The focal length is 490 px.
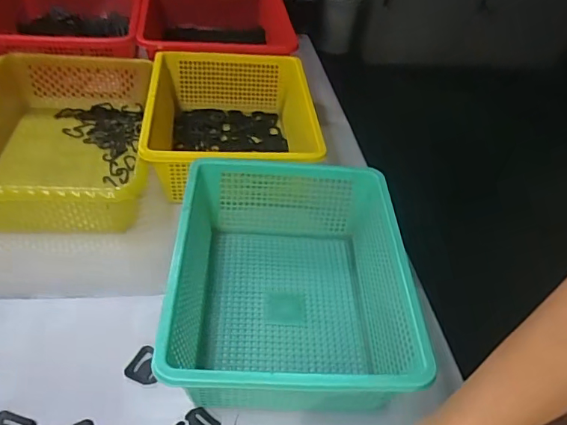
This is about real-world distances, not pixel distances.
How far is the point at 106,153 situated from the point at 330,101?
0.42 metres

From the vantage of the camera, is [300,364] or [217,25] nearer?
[300,364]

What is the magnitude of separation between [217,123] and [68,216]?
32.1 cm

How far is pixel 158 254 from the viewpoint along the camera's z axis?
0.63 metres

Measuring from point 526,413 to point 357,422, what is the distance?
0.612ft

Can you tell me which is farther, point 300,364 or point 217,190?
point 217,190

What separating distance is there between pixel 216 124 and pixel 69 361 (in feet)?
1.53

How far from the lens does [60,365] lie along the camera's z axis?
0.48m

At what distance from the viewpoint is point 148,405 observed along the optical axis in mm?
461

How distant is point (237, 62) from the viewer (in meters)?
0.83

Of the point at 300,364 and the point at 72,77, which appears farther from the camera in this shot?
the point at 72,77

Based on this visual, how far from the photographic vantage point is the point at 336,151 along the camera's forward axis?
0.88 metres

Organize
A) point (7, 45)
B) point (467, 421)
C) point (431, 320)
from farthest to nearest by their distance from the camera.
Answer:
1. point (7, 45)
2. point (431, 320)
3. point (467, 421)

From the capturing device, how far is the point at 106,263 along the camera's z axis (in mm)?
597

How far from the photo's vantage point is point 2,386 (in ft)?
1.51

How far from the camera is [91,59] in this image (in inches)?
30.60

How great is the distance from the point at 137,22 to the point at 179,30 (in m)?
0.09

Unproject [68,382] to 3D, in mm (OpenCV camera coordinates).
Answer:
(-212, 168, 472)

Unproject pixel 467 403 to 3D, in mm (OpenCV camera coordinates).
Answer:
(125, 130, 324)

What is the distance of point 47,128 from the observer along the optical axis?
2.536 feet

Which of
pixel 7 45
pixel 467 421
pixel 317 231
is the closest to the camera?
pixel 467 421

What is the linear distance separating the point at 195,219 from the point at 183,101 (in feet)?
1.19

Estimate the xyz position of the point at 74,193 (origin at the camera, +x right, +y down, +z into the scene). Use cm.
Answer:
(-23.8, -2.1, 55.6)
